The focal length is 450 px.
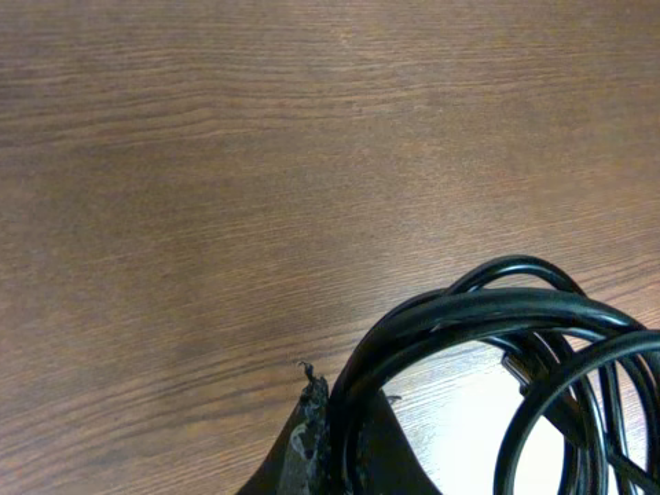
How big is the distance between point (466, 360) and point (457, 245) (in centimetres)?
7.9

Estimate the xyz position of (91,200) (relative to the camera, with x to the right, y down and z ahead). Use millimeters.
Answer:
(-129, -26, 248)

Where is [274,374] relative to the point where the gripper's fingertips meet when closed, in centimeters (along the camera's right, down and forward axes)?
(-3.6, 4.0, 16.8)

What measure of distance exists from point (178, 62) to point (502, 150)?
229 mm

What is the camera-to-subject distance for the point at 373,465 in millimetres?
62

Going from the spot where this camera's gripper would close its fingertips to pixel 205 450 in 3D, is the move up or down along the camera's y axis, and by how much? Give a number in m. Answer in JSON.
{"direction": "down", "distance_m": 0.078}

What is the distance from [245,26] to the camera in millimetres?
284

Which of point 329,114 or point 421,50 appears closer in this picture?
point 329,114

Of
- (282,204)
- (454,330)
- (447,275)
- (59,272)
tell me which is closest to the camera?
(454,330)

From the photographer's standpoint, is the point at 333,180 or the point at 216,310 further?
the point at 333,180

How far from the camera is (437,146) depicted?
0.31m

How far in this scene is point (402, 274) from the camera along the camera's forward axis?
292 mm

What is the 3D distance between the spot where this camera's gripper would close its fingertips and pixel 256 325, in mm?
175

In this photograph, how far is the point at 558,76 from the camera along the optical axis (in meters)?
0.35

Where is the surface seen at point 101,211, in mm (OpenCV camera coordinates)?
(-124, -20, 249)

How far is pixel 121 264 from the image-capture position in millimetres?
249

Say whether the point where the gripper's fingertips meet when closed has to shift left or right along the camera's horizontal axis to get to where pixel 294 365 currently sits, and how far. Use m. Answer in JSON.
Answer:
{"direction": "left", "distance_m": 0.024}

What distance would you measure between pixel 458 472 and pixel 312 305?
14.7 cm

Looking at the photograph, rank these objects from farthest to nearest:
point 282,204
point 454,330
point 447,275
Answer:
point 447,275, point 282,204, point 454,330

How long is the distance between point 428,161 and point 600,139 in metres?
0.16

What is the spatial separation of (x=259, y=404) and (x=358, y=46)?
0.24 metres

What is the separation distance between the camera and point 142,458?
240 millimetres

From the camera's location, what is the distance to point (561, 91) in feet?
1.15

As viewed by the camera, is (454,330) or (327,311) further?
(327,311)

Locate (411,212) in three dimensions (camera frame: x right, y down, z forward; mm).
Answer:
(55, -24, 299)

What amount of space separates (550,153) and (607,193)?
0.06 metres

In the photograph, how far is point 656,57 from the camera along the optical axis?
0.39m
